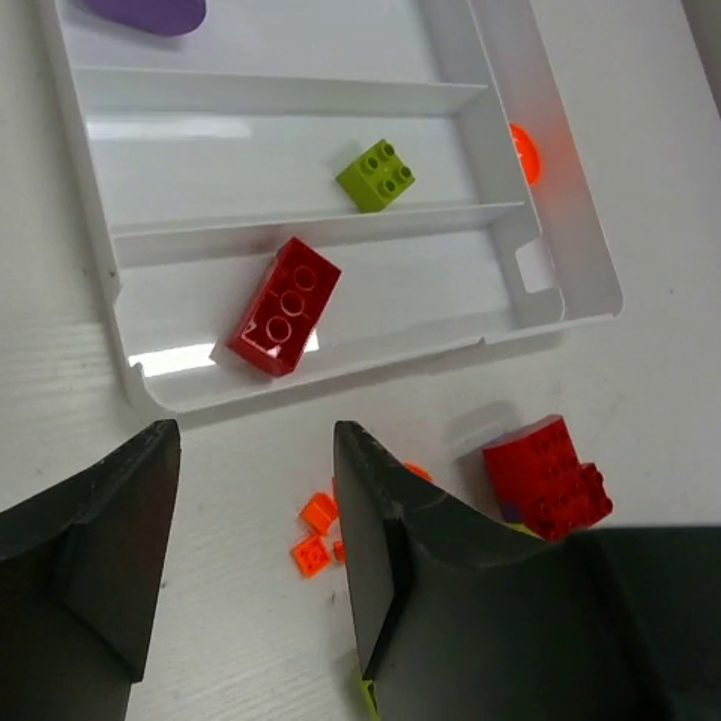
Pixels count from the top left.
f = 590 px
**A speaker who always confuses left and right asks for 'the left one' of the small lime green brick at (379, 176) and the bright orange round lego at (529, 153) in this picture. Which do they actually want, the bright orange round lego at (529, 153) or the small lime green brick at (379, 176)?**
the bright orange round lego

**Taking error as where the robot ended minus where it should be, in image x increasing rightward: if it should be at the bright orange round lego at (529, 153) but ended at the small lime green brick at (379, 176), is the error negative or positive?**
negative

